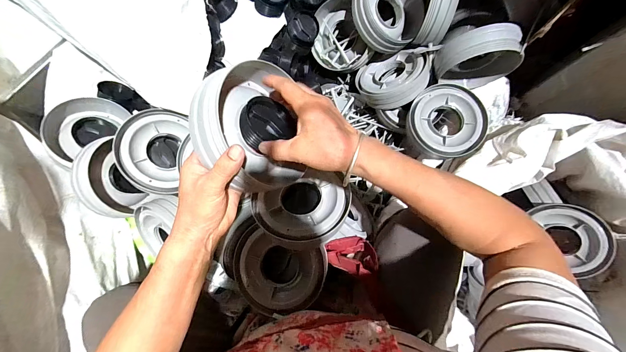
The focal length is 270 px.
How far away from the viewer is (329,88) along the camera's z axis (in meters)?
0.661

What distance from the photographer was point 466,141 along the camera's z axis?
57.8cm

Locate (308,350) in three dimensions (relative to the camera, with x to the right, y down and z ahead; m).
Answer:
(-0.004, 0.165, 0.254)

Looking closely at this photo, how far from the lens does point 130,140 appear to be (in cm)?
47.4

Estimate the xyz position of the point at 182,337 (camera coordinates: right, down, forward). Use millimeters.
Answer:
(-151, 186, 310)

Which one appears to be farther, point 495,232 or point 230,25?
point 230,25

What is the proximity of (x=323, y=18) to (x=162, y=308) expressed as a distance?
26.48 inches

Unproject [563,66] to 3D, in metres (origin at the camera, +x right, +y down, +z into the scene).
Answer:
(0.594, -0.260, 0.638)

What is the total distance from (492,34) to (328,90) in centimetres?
34.4

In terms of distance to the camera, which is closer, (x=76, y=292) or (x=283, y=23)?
(x=76, y=292)

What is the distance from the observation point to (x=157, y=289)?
0.914 ft

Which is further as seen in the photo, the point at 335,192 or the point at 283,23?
the point at 283,23

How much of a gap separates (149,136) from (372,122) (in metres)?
0.495

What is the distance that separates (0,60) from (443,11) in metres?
1.115

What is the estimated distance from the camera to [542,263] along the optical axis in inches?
9.75

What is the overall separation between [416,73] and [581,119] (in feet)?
1.122

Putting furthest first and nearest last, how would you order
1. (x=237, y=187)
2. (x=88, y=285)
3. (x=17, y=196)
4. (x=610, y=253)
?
(x=610, y=253)
(x=88, y=285)
(x=17, y=196)
(x=237, y=187)

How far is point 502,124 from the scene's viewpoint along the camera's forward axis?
655mm

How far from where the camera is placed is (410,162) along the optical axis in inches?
11.08

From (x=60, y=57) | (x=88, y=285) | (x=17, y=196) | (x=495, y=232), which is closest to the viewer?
(x=495, y=232)

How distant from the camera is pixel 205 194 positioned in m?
0.272

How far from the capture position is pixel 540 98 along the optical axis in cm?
71.6

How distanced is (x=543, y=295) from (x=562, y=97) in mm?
701
